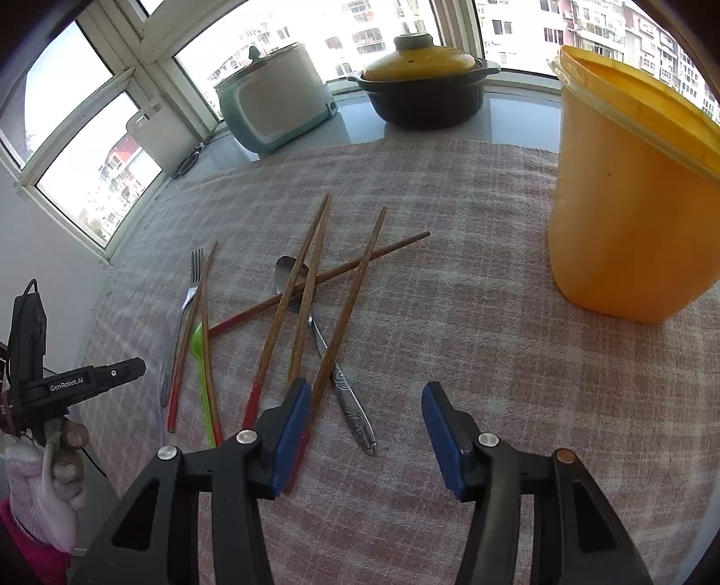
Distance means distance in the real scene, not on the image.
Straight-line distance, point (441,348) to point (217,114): 84.2 cm.
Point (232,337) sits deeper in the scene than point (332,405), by 5.1 cm.
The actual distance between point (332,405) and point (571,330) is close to 16.3 cm.
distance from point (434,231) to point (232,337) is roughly 18.9 cm
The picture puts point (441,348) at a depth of 16.4 cm.
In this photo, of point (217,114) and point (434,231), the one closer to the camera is point (434,231).
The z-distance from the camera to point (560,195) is 12.3 cm.
